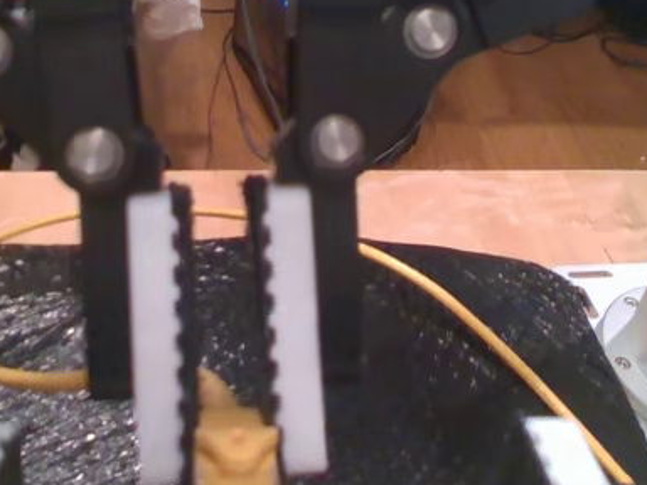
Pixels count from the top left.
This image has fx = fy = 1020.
Operator: Which sits in front relative to the camera, point (604, 399) or point (287, 463)?
Robot: point (287, 463)
Operator: Estimate depth: point (566, 58). Give it in centimetres. A rough figure will do. Leave out the unit.
Robot: 244
Operator: depth of point (637, 47) relative to point (540, 374), how much more
Give it in centimetres. A rough figure will do. Leave out the unit.
Robot: 200
